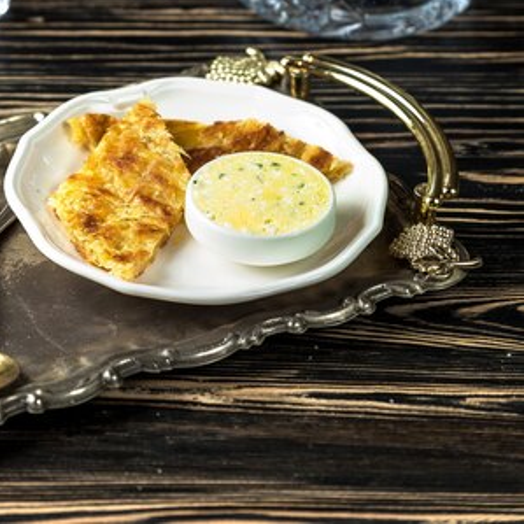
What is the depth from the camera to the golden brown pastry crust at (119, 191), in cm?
97.7
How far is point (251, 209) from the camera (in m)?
0.957
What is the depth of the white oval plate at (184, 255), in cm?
98.6
